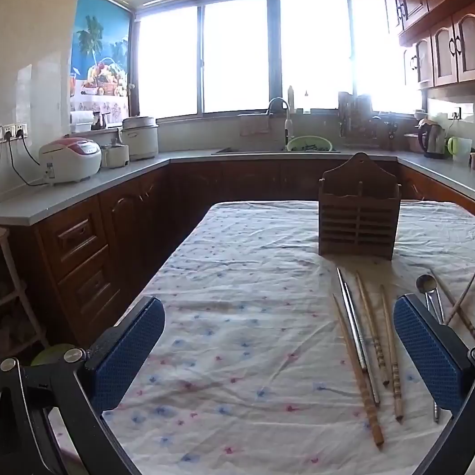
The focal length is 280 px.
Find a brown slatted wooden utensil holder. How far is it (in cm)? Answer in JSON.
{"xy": [359, 214], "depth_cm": 48.1}
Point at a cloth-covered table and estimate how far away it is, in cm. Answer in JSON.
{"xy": [245, 371], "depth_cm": 26.2}
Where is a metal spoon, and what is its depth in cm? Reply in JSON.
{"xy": [426, 283], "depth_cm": 38.2}
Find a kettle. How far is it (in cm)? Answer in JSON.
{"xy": [432, 140], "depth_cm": 156.3}
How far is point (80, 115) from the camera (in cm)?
143.0
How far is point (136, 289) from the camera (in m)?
1.32
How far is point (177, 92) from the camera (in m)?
2.27
